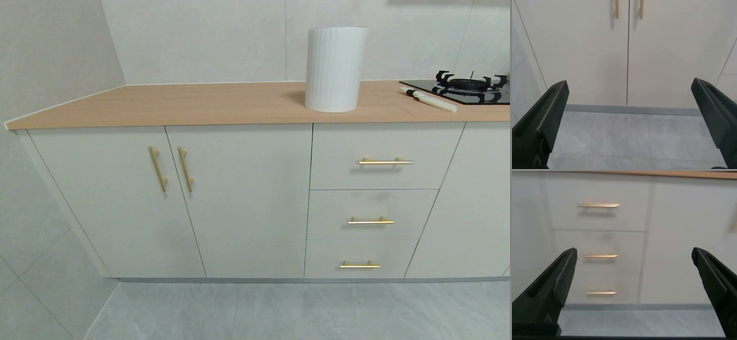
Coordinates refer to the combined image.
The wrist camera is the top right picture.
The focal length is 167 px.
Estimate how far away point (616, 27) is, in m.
0.630
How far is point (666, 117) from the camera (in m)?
0.993
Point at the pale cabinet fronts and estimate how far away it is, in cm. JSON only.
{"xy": [675, 49], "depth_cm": 67.2}
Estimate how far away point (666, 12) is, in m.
0.580
